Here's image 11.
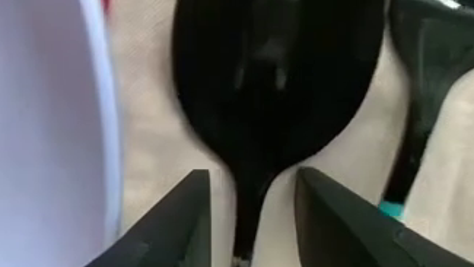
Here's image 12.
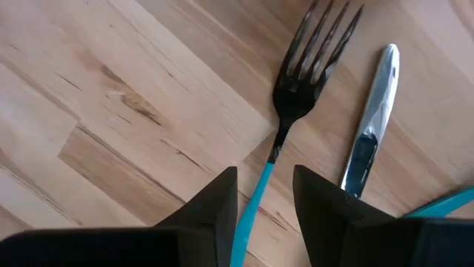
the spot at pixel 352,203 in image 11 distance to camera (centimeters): 8
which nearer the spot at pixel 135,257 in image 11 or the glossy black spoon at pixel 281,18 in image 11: spot at pixel 135,257 in image 11
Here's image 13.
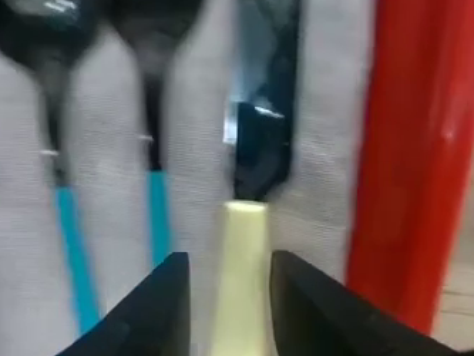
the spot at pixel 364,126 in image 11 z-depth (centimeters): 11
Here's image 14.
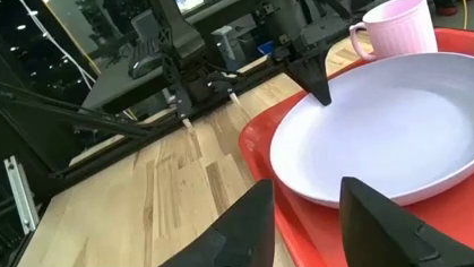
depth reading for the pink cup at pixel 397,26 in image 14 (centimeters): 46
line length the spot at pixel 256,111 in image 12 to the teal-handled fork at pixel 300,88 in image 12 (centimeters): 3
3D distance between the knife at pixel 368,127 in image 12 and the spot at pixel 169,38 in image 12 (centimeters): 13
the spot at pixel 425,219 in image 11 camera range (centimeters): 11
